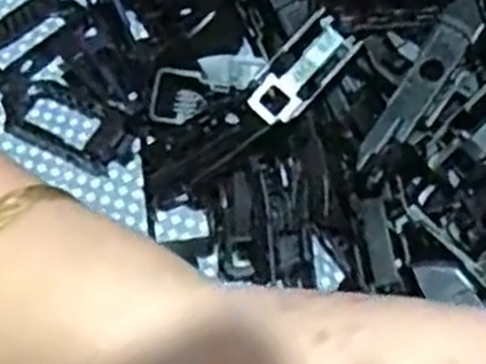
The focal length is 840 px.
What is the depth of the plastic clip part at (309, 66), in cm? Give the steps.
Edges: (338, 29), (259, 117)
Real size ≈ 3.9 cm
Apparent size = √((338 − 259)² + (117 − 29)²) = 118 px
Depth = focal length × real size ÷ apparent size = 840 × 3.9 ÷ 118 = 27.8 cm
